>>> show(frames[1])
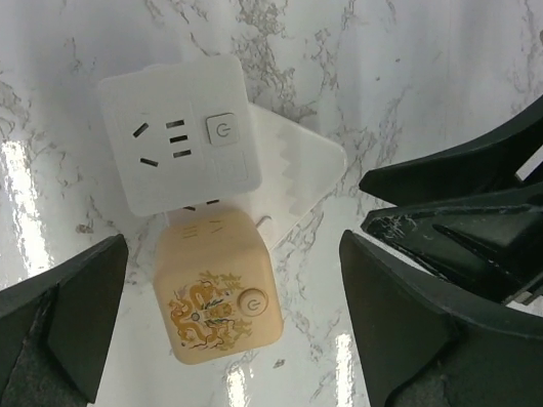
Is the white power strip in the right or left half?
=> left
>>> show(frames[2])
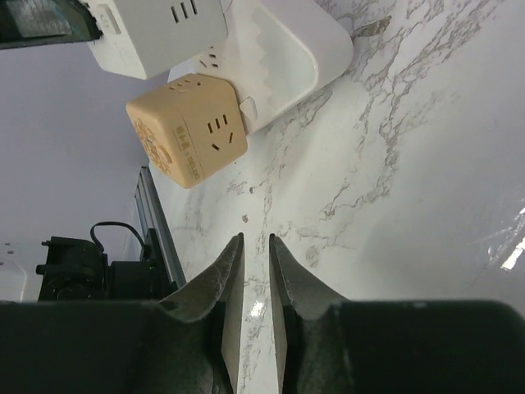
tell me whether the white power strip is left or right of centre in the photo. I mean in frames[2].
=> left
